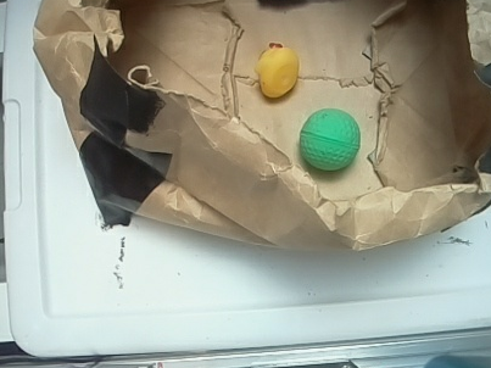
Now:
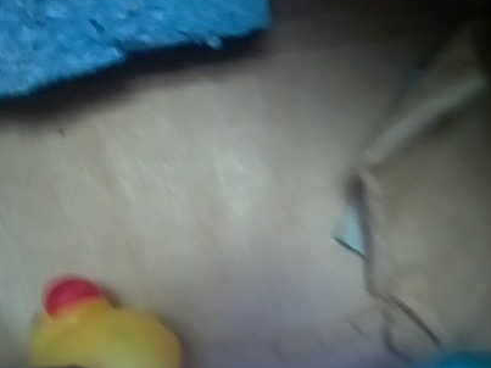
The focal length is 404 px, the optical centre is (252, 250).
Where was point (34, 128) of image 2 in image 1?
[278, 9]
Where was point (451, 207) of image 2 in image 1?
[401, 47]
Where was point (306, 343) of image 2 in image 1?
[348, 81]
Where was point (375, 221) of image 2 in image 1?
[375, 47]
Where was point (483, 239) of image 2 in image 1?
[411, 59]
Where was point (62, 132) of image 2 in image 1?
[285, 11]
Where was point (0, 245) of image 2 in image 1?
[263, 39]
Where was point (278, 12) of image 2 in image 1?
out of view
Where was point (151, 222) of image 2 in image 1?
[307, 39]
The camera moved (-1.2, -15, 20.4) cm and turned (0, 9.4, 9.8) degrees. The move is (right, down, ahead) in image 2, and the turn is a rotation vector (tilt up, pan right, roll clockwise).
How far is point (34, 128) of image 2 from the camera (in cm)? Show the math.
In image 1: (278, 9)
Lens distortion: too large to triangulate
Depth by eye ≈ 8.5 cm
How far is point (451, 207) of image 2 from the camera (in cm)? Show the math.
In image 1: (401, 47)
Lens distortion: too large to triangulate
Depth by eye ≈ 9.3 cm
